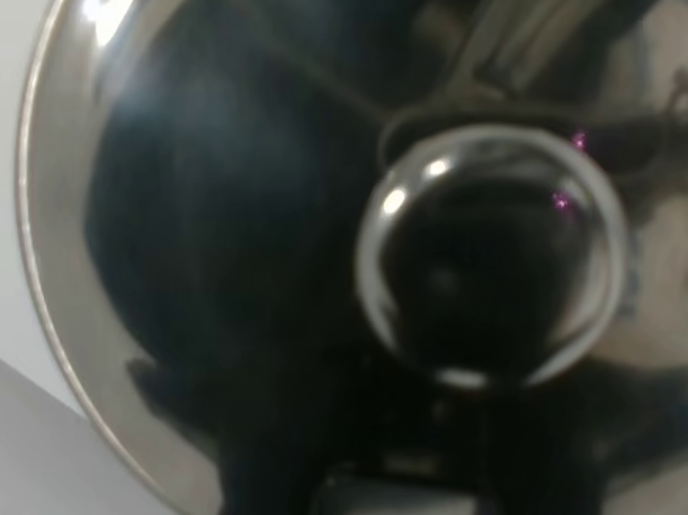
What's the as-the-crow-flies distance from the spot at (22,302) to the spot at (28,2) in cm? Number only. 12.5
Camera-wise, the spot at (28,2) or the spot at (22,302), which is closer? spot at (28,2)
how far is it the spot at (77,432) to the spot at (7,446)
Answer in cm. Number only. 2.8
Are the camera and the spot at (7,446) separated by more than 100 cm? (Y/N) N
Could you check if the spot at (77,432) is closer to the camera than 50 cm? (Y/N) Y
